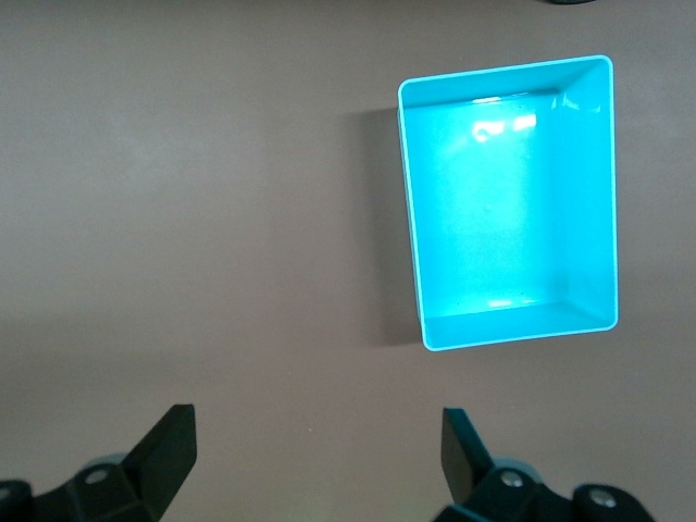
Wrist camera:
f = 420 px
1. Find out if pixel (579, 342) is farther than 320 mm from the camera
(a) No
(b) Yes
(b) Yes
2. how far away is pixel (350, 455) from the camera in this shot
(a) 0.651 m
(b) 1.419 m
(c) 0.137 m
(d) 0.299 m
(a) 0.651 m
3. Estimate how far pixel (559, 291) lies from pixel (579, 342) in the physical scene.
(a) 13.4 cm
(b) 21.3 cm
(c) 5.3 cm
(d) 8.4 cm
(d) 8.4 cm
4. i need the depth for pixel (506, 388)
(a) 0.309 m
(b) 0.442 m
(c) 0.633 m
(c) 0.633 m
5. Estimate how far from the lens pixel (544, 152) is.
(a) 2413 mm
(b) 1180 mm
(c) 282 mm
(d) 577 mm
(d) 577 mm
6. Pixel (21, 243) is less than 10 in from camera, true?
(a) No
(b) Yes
(a) No
